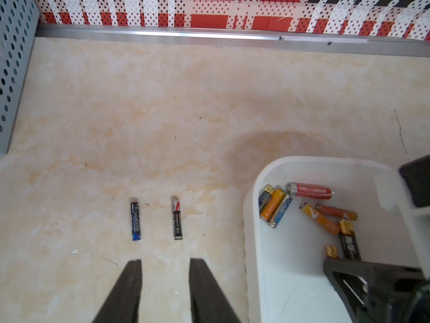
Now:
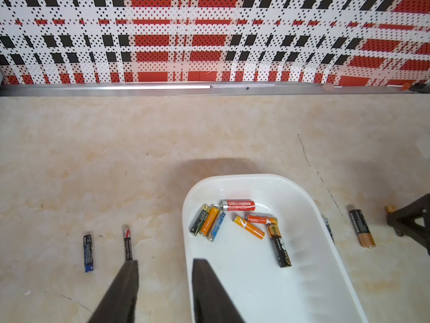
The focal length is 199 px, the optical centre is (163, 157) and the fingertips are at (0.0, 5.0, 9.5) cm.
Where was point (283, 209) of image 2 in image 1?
[368, 204]
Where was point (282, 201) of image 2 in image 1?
[370, 195]
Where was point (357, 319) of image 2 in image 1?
out of view
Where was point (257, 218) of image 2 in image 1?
[332, 210]
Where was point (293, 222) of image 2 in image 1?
[379, 221]
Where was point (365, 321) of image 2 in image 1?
out of view
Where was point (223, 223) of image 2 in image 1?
[288, 210]
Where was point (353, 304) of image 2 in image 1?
out of view
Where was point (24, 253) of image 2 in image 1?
[70, 212]
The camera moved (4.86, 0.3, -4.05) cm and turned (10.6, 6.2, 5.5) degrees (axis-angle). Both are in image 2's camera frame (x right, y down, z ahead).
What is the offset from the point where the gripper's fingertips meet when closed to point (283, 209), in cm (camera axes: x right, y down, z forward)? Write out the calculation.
In image 1: (368, 204)
Lens distortion: small
With the camera's turn undone = (368, 204) rotated by (-10.6, -6.2, -5.5) degrees = (341, 220)
Parallax in x = 341 - 283 = 58 px
Pixels from centre = 341 - 163 = 178 px
Depth = (focal length * move right - pixels from centre * move ahead) / parallax = (199 * 4.86 - 178 * (-4.05)) / 58 = (967.14 - (-720.9)) / 58 = 1688.04 / 58 = 29.1 cm
Right of the camera ~ 17.5 cm
Down from the camera ~ 7.1 cm
Offset = (right, down, depth) - fingertips = (17.5, 7.1, 29.1) - (0.0, 5.0, 9.5) = (17.5, 2.1, 19.6) cm
Is that point where the fingertips would close? no
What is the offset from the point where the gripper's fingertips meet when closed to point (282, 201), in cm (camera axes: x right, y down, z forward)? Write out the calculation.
In image 1: (370, 195)
Lens distortion: small
With the camera's turn undone = (370, 195) rotated by (-10.6, -6.2, -5.5) degrees = (341, 211)
Parallax in x = 341 - 282 = 59 px
Pixels from centre = 341 - 163 = 178 px
Depth = (focal length * move right - pixels from centre * move ahead) / parallax = (199 * 4.86 - 178 * (-4.05)) / 59 = (967.14 - (-720.9)) / 59 = 1688.04 / 59 = 28.6 cm
Right of the camera ~ 17.0 cm
Down from the camera ~ 5.9 cm
Offset = (right, down, depth) - fingertips = (17.0, 5.9, 28.6) - (0.0, 5.0, 9.5) = (17.0, 0.9, 19.1) cm
Is that point where the fingertips would close? no
